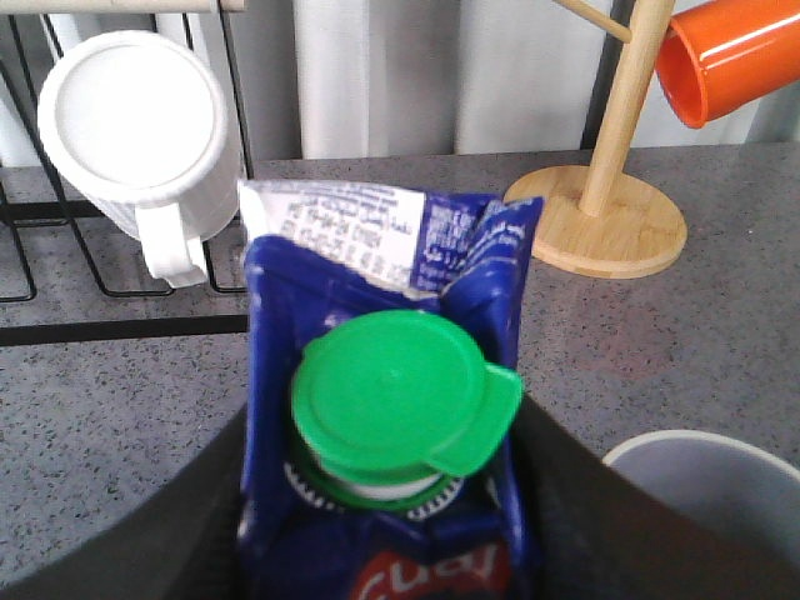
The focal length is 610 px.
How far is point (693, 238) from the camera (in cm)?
43.8
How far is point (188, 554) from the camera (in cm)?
6.7
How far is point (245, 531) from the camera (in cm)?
8.4
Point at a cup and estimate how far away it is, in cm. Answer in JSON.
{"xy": [134, 121], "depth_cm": 25.3}
